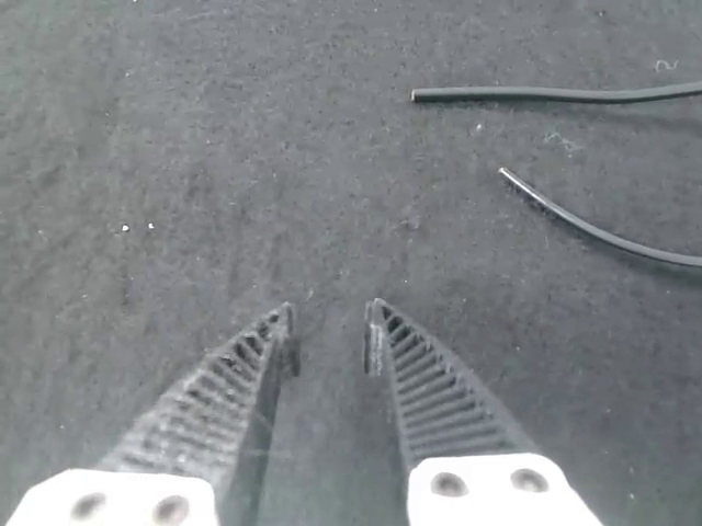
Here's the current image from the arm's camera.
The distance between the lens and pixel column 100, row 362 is 15.5 centimeters.
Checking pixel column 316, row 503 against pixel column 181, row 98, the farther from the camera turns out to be pixel column 181, row 98.
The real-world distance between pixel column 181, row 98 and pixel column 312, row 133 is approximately 4.8 centimeters.
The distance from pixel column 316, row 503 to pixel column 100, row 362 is 7.8 centimeters.
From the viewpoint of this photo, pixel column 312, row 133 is 16.8 centimeters away.
